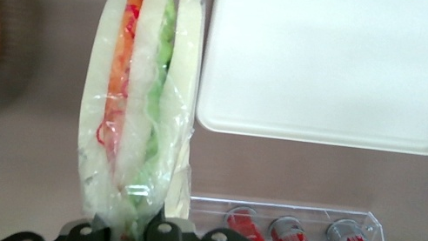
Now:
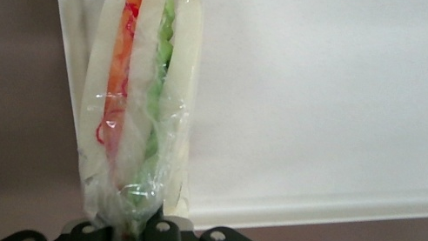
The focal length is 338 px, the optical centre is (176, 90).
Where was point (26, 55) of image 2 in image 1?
hidden
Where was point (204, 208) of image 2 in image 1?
[253, 126]
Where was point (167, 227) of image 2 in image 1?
on the gripper
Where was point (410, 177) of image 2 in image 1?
[369, 126]
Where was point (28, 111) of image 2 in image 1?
hidden
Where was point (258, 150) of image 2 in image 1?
[289, 96]
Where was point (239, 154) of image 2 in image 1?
[279, 96]
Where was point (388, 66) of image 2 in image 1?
[364, 59]
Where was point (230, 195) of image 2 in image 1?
[269, 120]
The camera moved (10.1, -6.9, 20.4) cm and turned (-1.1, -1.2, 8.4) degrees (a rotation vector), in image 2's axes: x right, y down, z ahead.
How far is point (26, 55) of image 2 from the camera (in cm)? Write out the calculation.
In image 1: hidden, so can't triangulate
Estimated depth ≈ 21.3 cm
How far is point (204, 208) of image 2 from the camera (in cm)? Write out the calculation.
In image 1: (253, 126)
Lens distortion: small
Corrected for the turn = (253, 126) rotated by (1.1, 1.2, -8.4) degrees = (264, 107)
Shift in y = 107 − 208 = -101 px
Pixels from centre = 107 − 90 = 17 px
Depth = (focal length × move down − pixels from centre × move ahead) / shift = (338 × (-6.9) − 17 × 20.4) / (-101) = (-2332.2 − 346.8) / (-101) = -2679 / (-101) = 26.5 cm
